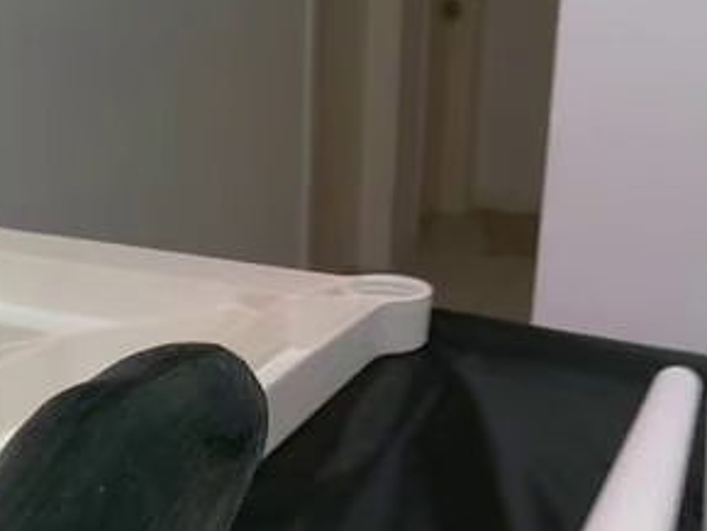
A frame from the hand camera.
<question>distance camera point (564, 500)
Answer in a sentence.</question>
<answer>Its depth is about 40.0 centimetres.</answer>
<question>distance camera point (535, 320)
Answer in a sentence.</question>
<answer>Its depth is about 67.4 centimetres.</answer>
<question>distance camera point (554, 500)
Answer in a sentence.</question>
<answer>Its depth is about 40.0 centimetres.</answer>
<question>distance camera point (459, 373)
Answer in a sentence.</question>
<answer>Its depth is about 51.9 centimetres.</answer>
